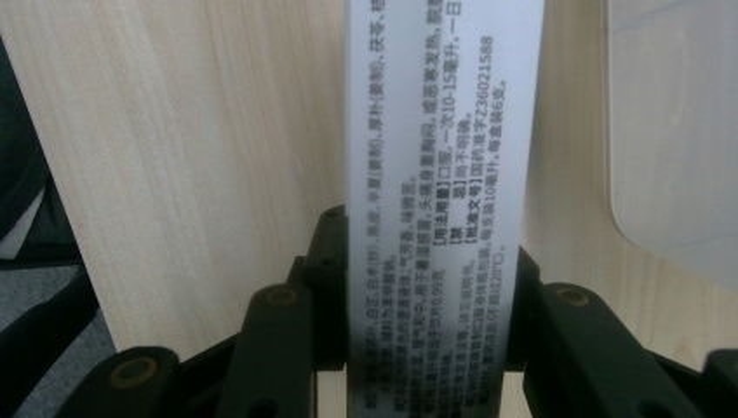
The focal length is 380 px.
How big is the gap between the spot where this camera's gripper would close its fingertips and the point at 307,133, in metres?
0.06

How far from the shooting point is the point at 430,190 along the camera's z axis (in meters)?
0.06

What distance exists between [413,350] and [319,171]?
0.09 metres

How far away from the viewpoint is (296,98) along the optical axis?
0.463 feet

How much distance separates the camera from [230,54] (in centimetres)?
13.6

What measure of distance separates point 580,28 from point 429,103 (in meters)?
0.12

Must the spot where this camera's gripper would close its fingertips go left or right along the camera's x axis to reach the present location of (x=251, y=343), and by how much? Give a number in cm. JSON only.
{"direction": "left", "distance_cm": 2.8}

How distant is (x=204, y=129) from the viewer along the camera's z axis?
143mm

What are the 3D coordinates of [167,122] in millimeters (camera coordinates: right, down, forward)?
(-75, -33, 141)

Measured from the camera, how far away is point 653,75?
0.456ft

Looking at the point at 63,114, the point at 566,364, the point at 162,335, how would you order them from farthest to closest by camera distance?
the point at 162,335
the point at 63,114
the point at 566,364

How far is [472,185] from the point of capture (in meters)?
0.07

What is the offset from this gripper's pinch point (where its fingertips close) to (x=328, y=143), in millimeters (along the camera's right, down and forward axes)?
(-24, -34, 34)

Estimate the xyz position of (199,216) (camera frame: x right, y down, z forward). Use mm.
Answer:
(-68, 3, 152)

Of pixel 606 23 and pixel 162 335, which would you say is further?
pixel 162 335

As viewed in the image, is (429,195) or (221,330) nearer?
(429,195)

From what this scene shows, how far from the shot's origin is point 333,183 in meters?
0.15

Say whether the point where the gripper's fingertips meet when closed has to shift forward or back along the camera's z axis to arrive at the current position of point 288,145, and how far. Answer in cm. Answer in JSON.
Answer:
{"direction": "forward", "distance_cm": 3.4}

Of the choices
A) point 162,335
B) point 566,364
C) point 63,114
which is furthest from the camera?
point 162,335

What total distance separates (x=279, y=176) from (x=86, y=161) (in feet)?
0.24

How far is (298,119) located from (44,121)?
0.306 ft

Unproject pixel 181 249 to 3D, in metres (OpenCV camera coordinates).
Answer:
(-0.077, 0.016, 0.156)

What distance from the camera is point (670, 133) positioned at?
0.14m

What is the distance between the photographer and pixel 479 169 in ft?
0.21

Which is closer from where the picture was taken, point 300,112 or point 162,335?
point 300,112

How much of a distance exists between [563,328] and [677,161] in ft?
0.42

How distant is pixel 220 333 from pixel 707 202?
21.2 centimetres
